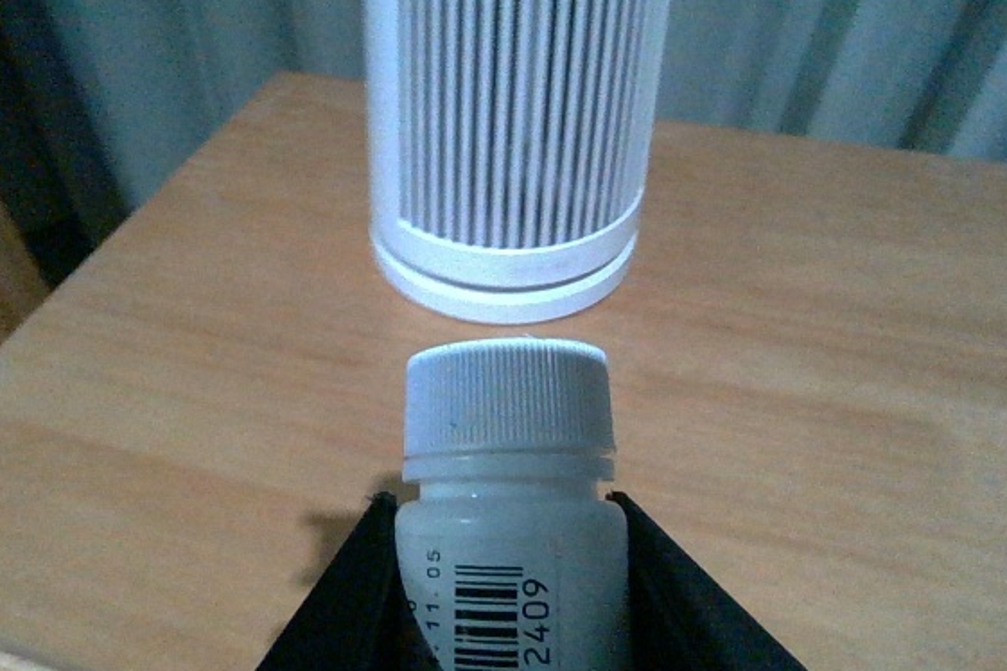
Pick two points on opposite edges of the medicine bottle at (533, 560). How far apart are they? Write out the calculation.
Real span ≈ 2.6 cm
Endpoints: (399, 560), (625, 560)
Apparent span = 625 - 399 = 226 px
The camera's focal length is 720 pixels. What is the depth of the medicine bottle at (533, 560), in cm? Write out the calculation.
Distance = focal length * real span / apparent span = 720 * 2.6 / 226 = 8.3 cm
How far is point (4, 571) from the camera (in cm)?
22.4
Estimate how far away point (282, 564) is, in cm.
22.5
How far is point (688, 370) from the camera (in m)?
0.280
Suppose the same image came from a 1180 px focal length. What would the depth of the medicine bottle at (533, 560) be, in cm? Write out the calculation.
Distance = focal length * real span / apparent span = 1180 * 2.6 / 226 = 13.6 cm
